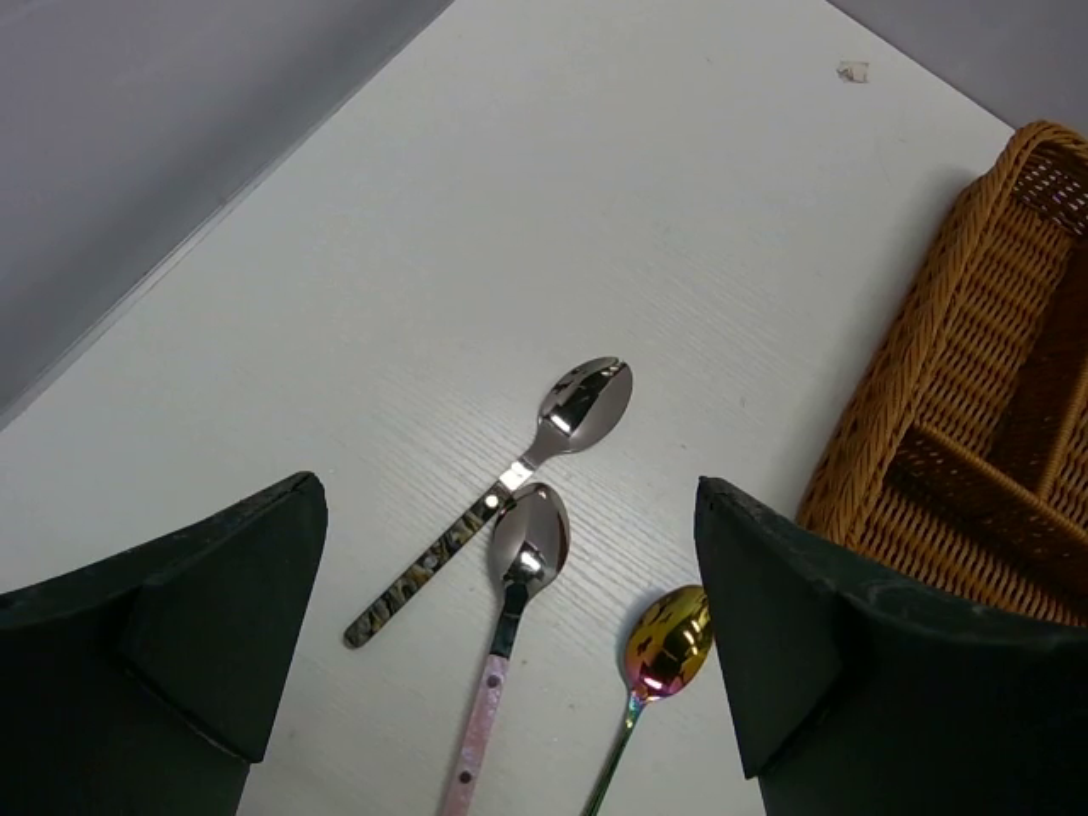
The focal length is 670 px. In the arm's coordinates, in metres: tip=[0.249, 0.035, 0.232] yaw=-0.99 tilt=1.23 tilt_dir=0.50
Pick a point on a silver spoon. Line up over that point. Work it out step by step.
Silver spoon: pixel (583, 407)
Spot straight below the gripper: (433, 578)
Offset right in the picture ≈ 0.079 m
Offset up in the picture ≈ 0.094 m
Picture right, in the arm's axes = (cos(yaw), sin(yaw)) = (cos(-0.99), sin(-0.99)) = (0.549, -0.836)
Picture up, in the arm's axes = (-sin(yaw), cos(yaw)) = (0.836, 0.549)
Move = offset right * picture right + offset up * picture up = 0.079 * (0.549, -0.836) + 0.094 * (0.836, 0.549) = (0.122, -0.014) m
Goal = tip + move = (0.249, 0.035) + (0.122, -0.014) = (0.371, 0.021) m
Distance to move = sqrt(0.122^2 + (-0.014)^2) = 0.123 m
Lined up to begin with (within 0.02 m)? 0.123 >= 0.02, so no
